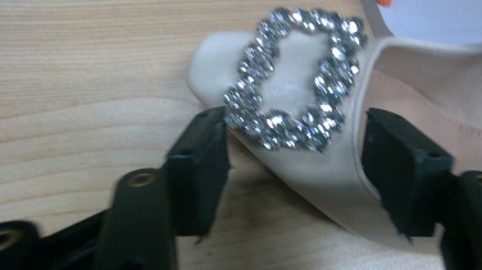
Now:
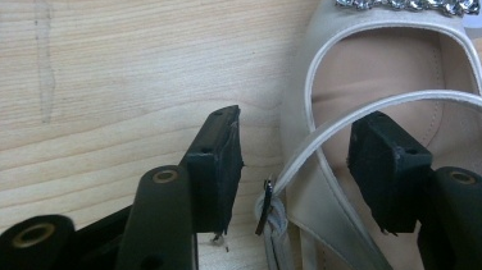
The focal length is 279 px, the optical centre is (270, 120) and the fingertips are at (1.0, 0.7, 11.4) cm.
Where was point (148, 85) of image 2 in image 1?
[84, 75]
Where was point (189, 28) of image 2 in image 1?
[140, 24]
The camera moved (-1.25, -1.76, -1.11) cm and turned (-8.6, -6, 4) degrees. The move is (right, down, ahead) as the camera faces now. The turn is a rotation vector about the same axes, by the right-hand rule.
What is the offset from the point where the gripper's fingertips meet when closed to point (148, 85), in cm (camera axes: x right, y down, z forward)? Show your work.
Same point in image 1: (84, 75)
Lens distortion: small
Without the rotation = (84, 75) rotated by (8.6, 6, -4) degrees = (115, 47)
Disparity in y = 47 - 85 = -38 px
Pixels from centre = 47 - 120 = -73 px
Depth = (focal length * move down - pixels from centre * move ahead) / disparity = (279 * (-1.76) - (-73) * (-1.11)) / (-38) = (-491.04 - 81.03) / (-38) = -572.07 / (-38) = 15.1 cm
Right of the camera = (x - centre x) * depth / focal length = (148 - 270) * 15.1 / 279 = -6.6 cm
Down from the camera = (y - centre y) * depth / focal length = (85 - 120) * 15.1 / 279 = -1.9 cm
From the fingertips = (right, down, depth) - fingertips = (-6.6, -1.9, 15.1) - (1.0, 0.7, 11.4) = (-7.6, -2.6, 3.7) cm
Is that point where the fingertips would close? no
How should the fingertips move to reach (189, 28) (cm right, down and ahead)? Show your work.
Same point in image 1: (140, 24)
Lens distortion: small
Without the rotation = (140, 24) rotated by (8.6, 6, -4) degrees = (159, -11)
Disparity in y = -11 - 28 = -39 px
Pixels from centre = -11 - 120 = -131 px
Depth = (focal length * move down - pixels from centre * move ahead) / disparity = (279 * (-1.76) - (-131) * (-1.11)) / (-39) = (-491.04 - 145.41) / (-39) = -636.45 / (-39) = 16.3 cm
Right of the camera = (x - centre x) * depth / focal length = (189 - 270) * 16.3 / 279 = -4.7 cm
Down from the camera = (y - centre y) * depth / focal length = (28 - 120) * 16.3 / 279 = -5.4 cm
From the fingertips = (right, down, depth) - fingertips = (-4.7, -5.4, 16.3) - (1.0, 0.7, 11.4) = (-5.7, -6.1, 4.9) cm
Is that point where the fingertips would close? no
